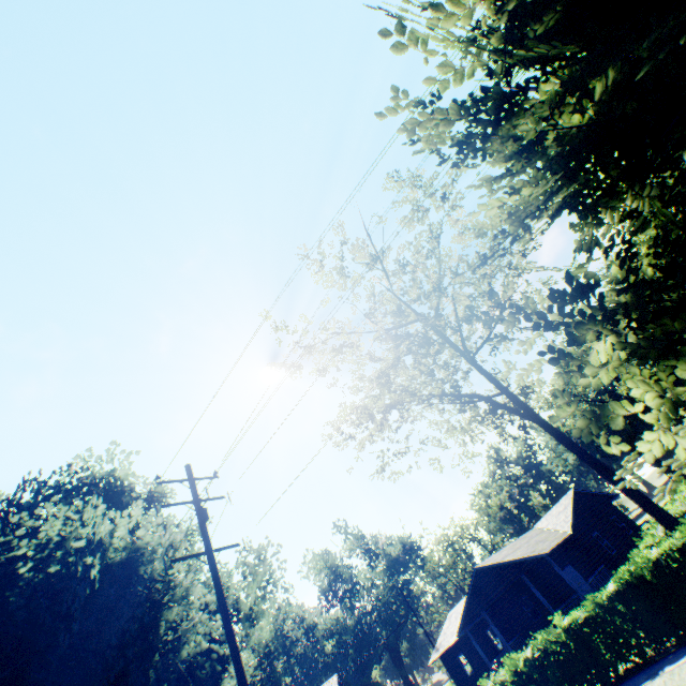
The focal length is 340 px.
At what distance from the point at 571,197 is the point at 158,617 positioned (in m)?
23.9

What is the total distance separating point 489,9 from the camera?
6.91 ft

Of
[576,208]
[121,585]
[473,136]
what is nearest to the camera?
[576,208]

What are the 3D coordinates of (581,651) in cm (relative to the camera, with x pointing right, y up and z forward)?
(988, -1276, 1420)

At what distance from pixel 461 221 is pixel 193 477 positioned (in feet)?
65.1

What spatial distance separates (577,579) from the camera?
25.6 meters

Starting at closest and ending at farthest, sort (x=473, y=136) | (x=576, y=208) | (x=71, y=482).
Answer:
(x=576, y=208) < (x=473, y=136) < (x=71, y=482)

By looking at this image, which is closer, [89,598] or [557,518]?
[89,598]

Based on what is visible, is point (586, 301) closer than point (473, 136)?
Yes

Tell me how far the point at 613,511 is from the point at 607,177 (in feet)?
132

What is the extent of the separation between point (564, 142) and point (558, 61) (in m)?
0.49

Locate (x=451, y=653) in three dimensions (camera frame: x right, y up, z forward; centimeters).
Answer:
(1050, -2994, 3309)

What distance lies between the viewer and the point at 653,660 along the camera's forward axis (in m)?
12.4

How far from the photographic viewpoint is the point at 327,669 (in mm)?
78000

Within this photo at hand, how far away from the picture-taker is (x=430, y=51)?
7.51 ft

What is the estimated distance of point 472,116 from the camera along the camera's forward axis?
2689 millimetres

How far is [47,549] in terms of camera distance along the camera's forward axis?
47.5 ft

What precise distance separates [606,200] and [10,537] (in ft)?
73.8

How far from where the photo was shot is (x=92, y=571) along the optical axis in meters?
13.8

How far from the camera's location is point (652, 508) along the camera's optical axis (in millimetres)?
15023

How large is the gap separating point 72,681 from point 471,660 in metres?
31.9

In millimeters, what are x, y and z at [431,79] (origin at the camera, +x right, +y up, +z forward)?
(628, 1870, 2438)

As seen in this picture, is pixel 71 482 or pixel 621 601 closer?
pixel 621 601
